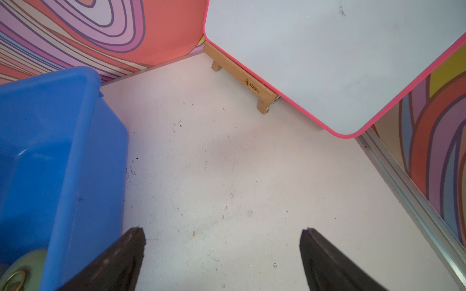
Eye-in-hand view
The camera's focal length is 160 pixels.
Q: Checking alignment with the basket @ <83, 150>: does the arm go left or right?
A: Left, no doubt.
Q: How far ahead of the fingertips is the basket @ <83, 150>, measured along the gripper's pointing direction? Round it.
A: Something like 11 cm.
